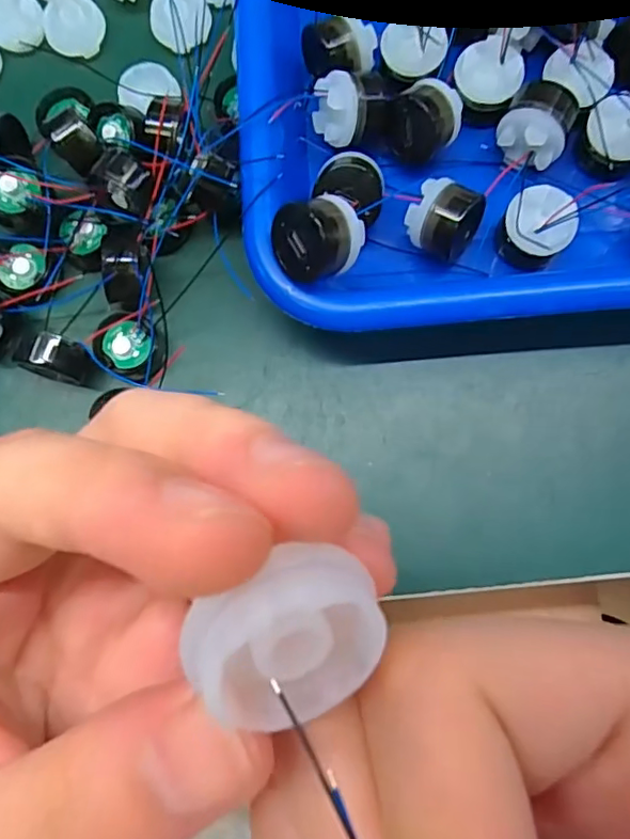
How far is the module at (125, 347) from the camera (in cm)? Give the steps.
Edges: (96, 333), (165, 360)
Physical span ≈ 2.4 cm
Apparent span = √((165 − 96)² + (360 − 333)²) = 74 px
Focal length ≈ 600 px
Depth = focal length × physical span ÷ apparent span = 600 × 2.4 ÷ 74 = 19.5 cm
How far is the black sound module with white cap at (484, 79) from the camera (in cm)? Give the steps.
Edges: (488, 35), (488, 125)
Physical span ≈ 2.9 cm
Apparent span = 125 − 35 = 90 px
Depth = focal length × physical span ÷ apparent span = 600 × 2.9 ÷ 90 = 19.3 cm
